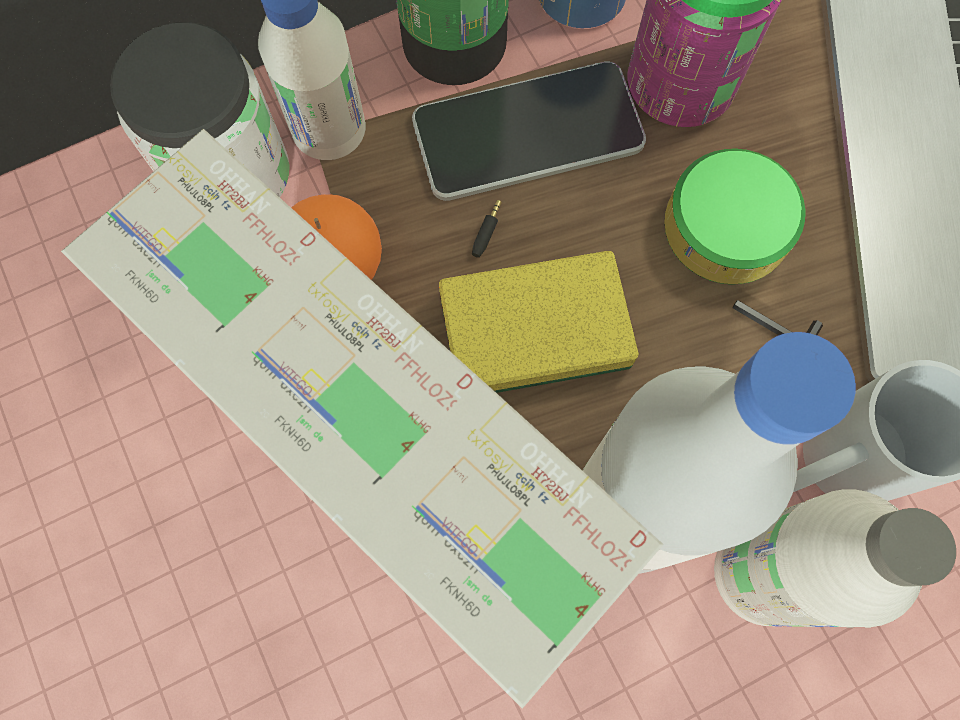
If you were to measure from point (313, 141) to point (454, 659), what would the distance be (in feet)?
1.126

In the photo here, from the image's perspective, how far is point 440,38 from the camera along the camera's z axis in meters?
0.579

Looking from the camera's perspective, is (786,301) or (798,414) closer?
(798,414)

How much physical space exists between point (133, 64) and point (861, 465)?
0.465m

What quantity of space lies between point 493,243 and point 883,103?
288 mm

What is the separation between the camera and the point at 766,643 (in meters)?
0.520

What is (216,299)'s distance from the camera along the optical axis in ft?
0.846

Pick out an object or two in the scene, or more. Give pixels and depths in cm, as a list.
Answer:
- mug (903,427): 54.1 cm
- bottle (721,444): 29.3 cm

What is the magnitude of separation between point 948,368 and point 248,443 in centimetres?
40.6

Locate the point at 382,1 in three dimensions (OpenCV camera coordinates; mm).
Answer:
(-122, -449, 1102)

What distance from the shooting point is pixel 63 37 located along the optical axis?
0.922 metres

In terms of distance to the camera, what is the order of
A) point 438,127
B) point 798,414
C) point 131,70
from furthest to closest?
point 438,127 → point 131,70 → point 798,414

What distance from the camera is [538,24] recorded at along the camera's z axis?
0.643 meters

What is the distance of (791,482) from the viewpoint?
0.349 meters

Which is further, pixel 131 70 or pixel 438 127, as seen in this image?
pixel 438 127

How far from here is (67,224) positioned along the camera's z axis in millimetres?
597

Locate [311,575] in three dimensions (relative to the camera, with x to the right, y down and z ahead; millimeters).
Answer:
(-102, 130, 531)

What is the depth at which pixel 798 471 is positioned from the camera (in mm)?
480
